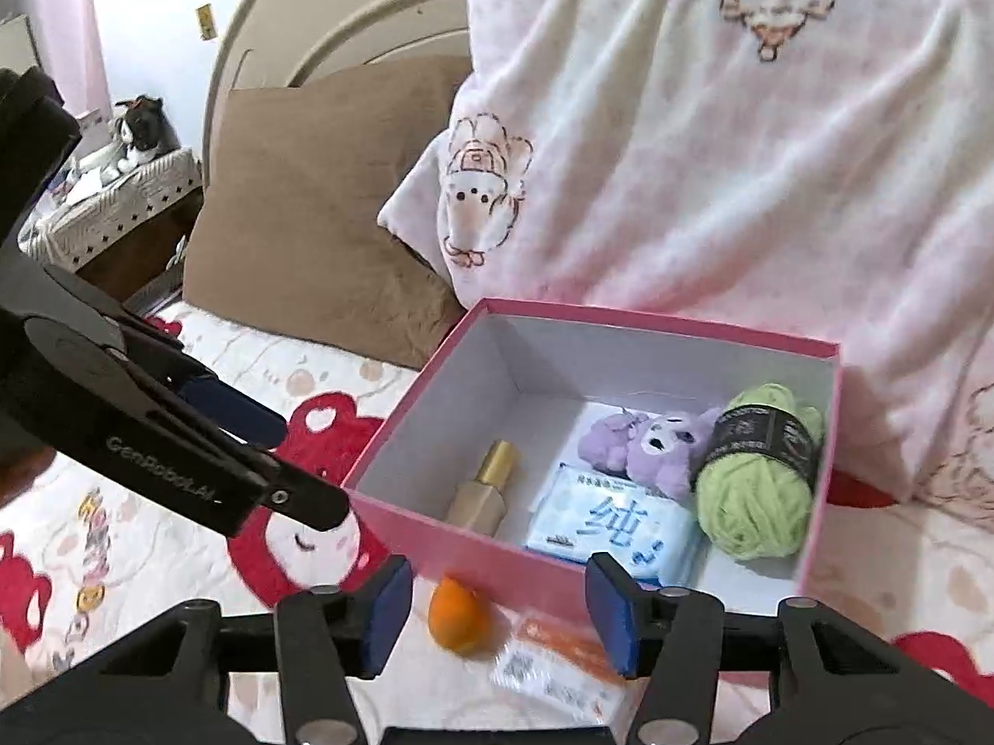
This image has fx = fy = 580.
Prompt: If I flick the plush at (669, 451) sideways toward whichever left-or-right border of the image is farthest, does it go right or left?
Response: Left.

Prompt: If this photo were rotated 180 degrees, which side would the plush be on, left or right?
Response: Left.

